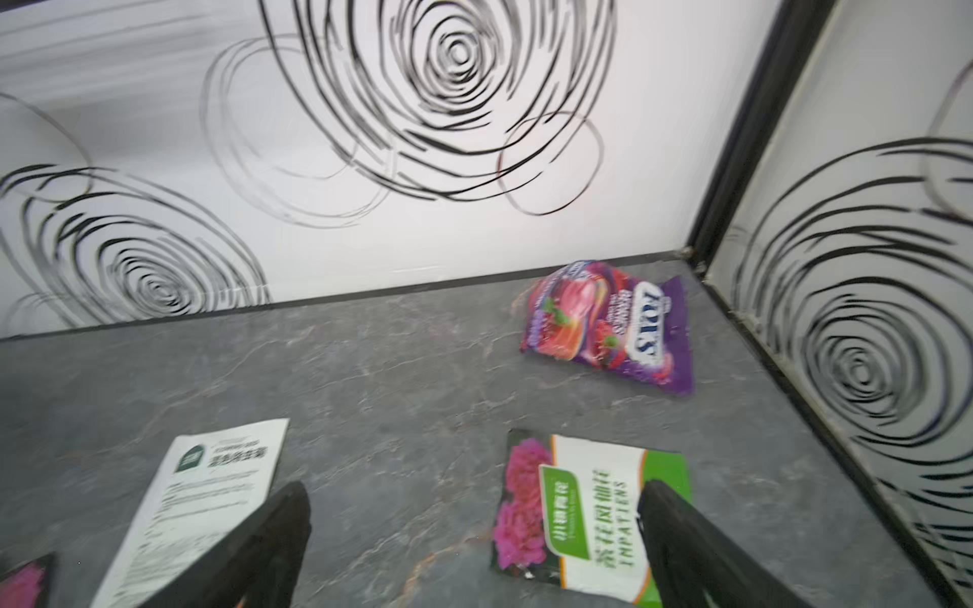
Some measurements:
Compute the lateral displacement of the purple candy bag at (x=611, y=325) from the center of the fingertips. (in cm) Return JSON. Use signs: + is right.
Answer:
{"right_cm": 13.8}
In this wrist-cam shot, is the pink-on-green packet at (x=589, y=513) right of the fingers? Return JSON.
Answer:
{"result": true}
How much should the hand move up or down, in its own frame, to line up with the pink-on-green packet at (x=589, y=513) (cm)? Return JSON. Use signs: + is down.
Answer:
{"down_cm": 16.7}
